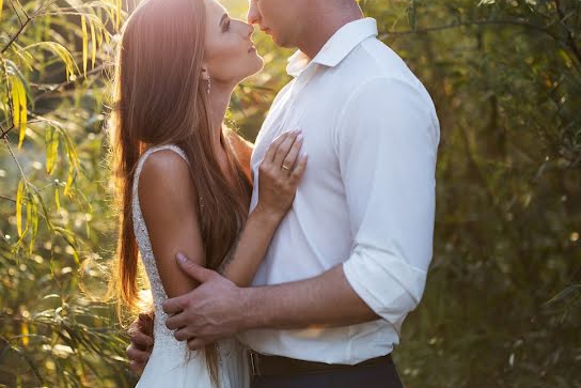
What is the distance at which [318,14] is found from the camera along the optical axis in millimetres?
2117

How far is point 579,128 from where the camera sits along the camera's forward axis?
3193 mm

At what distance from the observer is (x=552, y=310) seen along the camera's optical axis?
12.0 ft

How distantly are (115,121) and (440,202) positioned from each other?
7.00ft

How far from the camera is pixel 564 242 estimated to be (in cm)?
392

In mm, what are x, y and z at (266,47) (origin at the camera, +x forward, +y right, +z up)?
(3732, -95, 577)

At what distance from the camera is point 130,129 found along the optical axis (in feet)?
7.08

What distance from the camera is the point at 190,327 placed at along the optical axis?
6.41ft

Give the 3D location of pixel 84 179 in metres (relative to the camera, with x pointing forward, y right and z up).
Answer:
(3.62, -0.79, 0.06)

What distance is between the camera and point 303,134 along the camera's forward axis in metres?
1.96

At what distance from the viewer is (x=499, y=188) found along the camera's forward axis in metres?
4.02

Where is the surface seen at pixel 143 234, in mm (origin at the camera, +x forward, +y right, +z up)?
(2135, -332, -92)

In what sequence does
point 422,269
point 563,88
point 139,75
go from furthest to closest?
point 563,88 → point 139,75 → point 422,269

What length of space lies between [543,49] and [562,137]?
35 cm

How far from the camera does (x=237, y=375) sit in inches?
85.1

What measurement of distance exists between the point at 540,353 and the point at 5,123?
2.18 meters

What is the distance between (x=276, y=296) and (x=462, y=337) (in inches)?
86.1

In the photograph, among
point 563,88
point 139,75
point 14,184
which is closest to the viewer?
point 139,75

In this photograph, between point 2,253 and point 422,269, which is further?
point 2,253

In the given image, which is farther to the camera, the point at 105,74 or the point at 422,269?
the point at 105,74

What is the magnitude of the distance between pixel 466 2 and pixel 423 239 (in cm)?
197

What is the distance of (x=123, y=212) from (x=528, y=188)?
214cm

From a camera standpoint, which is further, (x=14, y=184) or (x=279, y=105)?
(x=14, y=184)
